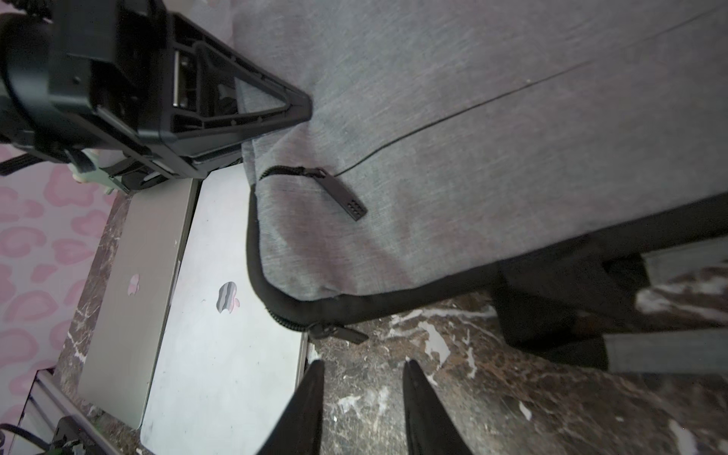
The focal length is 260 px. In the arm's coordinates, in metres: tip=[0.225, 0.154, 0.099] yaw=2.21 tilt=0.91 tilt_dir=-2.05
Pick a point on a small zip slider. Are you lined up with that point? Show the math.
Small zip slider: pixel (324, 179)
Going straight down, the gripper lands at: (432, 350)
Offset right in the image ≈ -0.026 m
Offset up in the image ≈ 0.084 m
Image right, in the arm's axes = (cos(yaw), sin(yaw)) = (cos(2.21), sin(2.21)) = (-0.597, 0.803)
Image up, in the arm's axes = (-sin(yaw), cos(yaw)) = (-0.803, -0.597)
Move = offset right · image right + offset up · image up = -0.026 · (-0.597, 0.803) + 0.084 · (-0.803, -0.597) = (-0.052, -0.071) m
Goal = tip + move = (0.225, 0.154) + (-0.052, -0.071) = (0.173, 0.083) m
Distance to move = √((-0.052)² + (-0.071)²) = 0.088 m
Lined up (within 0.02 m)? 0.088 ≥ 0.02, so no
